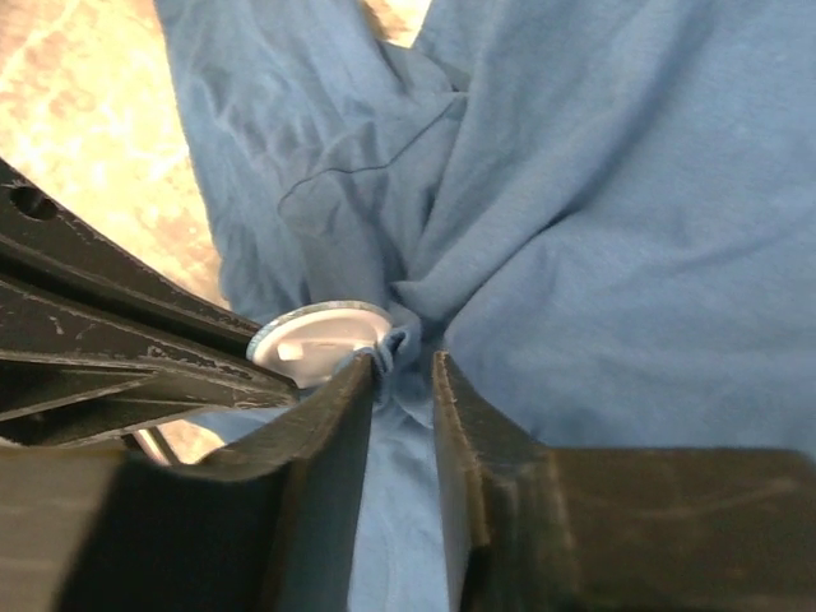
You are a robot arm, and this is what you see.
The gripper's remaining advance to be level with the cloth located at (568, 185) is 0.068 metres.
The horizontal offset in the image from the tool tip to the cloth located at (568, 185) is 0.059 metres right.
